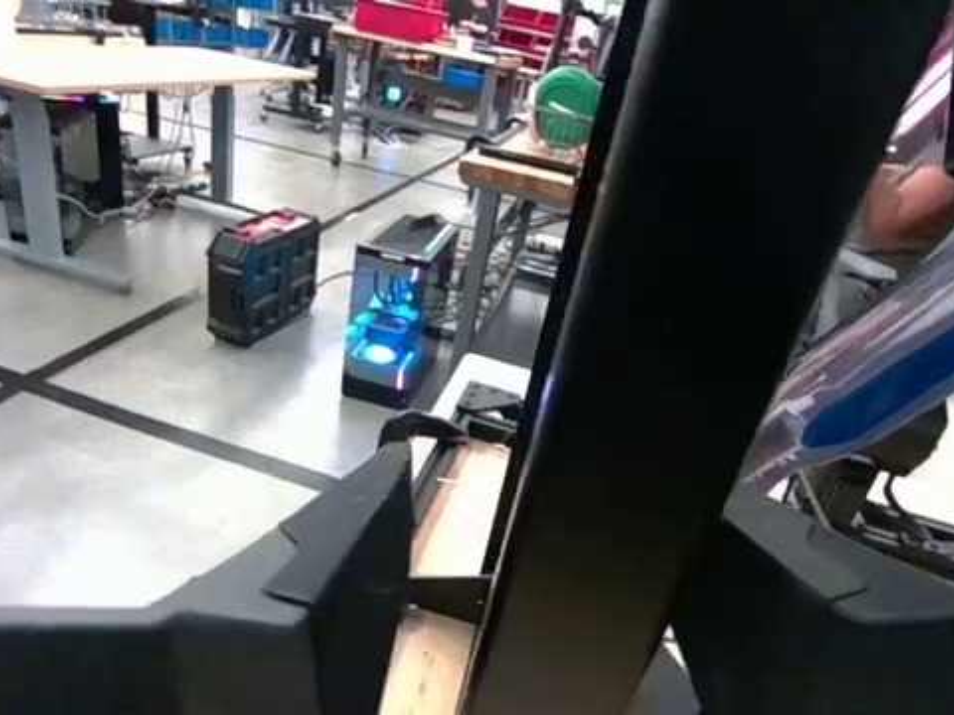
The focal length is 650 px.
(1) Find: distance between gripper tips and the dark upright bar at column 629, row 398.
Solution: 4.8 centimeters.
